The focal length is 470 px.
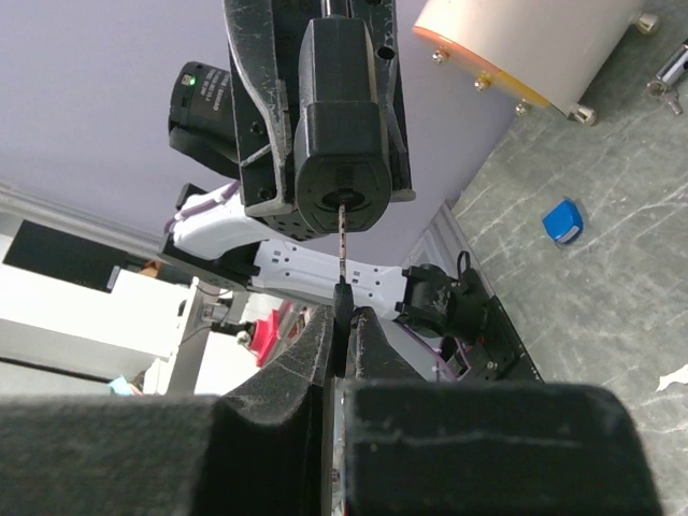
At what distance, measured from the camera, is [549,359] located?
1.790ft

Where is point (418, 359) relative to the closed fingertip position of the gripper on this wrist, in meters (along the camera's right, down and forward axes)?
(0.127, 0.157, 0.651)

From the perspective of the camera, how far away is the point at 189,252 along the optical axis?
54.5cm

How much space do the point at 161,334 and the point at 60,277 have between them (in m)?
2.499

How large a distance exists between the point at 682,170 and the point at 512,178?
0.283m

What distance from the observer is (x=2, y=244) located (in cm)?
347.6

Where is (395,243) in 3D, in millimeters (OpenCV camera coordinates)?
(106, -30, 952)

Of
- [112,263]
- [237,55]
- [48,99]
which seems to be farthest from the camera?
[112,263]

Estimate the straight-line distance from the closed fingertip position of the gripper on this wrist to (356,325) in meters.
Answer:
0.030

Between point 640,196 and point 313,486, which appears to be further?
point 640,196

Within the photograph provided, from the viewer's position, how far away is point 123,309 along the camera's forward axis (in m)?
3.394

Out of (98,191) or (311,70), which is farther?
(98,191)

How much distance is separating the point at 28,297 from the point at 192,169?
119.51 inches

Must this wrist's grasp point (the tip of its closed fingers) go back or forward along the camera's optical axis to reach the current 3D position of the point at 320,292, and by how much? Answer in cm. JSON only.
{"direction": "forward", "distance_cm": 45.4}

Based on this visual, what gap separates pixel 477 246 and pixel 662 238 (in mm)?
315

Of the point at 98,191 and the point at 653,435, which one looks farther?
the point at 98,191

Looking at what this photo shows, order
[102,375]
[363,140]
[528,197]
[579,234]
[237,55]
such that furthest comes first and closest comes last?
[102,375] > [528,197] > [579,234] > [237,55] > [363,140]

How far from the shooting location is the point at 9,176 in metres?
0.802

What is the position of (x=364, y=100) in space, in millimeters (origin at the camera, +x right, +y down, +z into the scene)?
(7, -48, 143)

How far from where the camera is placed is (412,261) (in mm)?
938

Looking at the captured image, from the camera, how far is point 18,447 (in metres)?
0.032

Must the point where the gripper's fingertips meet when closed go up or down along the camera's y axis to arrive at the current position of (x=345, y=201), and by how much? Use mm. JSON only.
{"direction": "up", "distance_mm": 36}

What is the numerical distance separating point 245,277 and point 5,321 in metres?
3.160

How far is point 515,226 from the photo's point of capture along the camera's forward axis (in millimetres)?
687

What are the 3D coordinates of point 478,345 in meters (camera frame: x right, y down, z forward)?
(0.195, 0.126, 0.661)

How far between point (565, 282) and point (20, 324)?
340.5 cm

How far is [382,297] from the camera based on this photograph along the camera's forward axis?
60.6 cm
